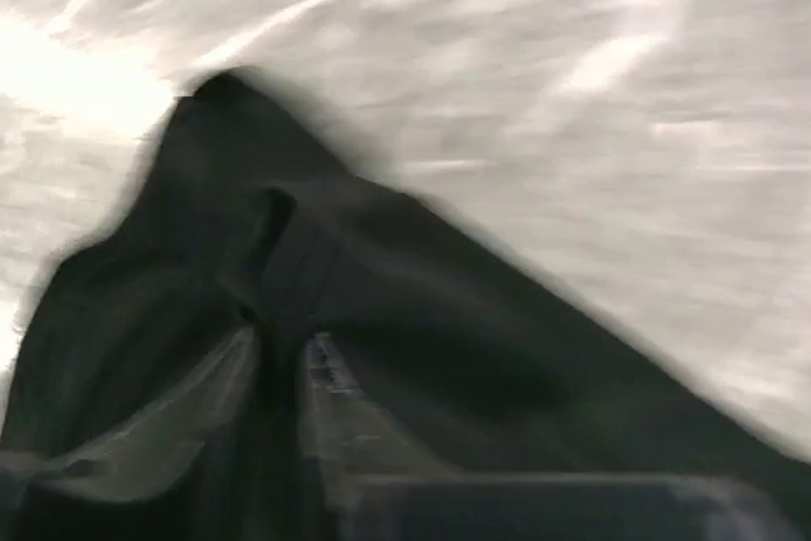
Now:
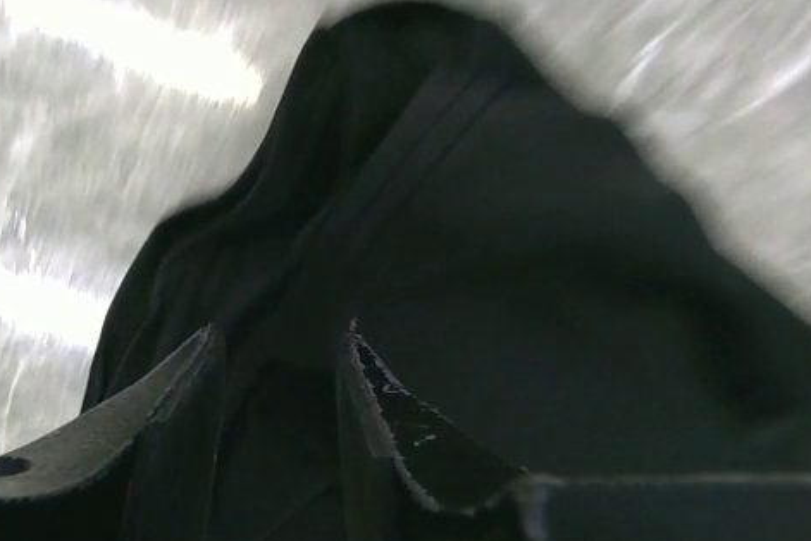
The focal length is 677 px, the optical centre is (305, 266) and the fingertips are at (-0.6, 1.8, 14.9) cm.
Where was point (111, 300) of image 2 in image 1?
[21, 327]
